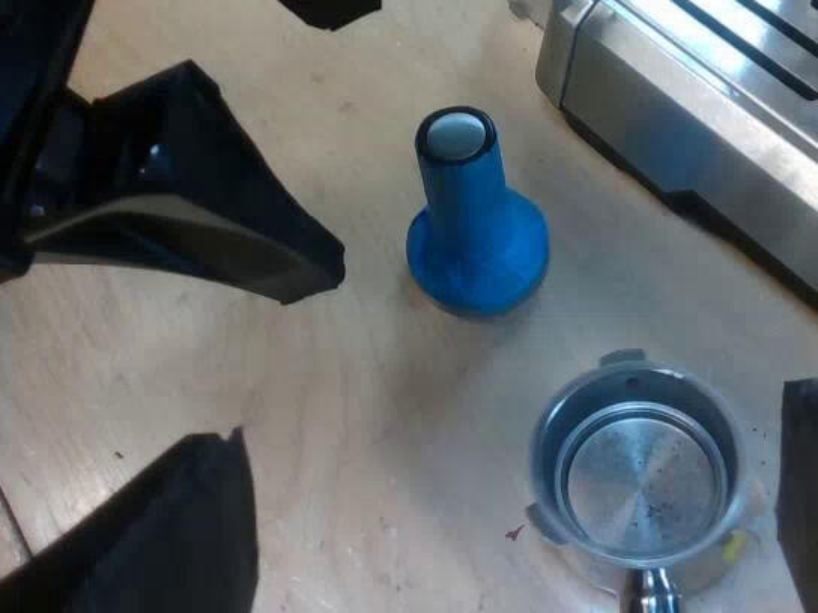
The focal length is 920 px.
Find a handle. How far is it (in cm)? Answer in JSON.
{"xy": [650, 591], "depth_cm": 24.3}
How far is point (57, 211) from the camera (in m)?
0.16
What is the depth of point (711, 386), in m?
0.30
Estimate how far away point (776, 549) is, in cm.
27.2
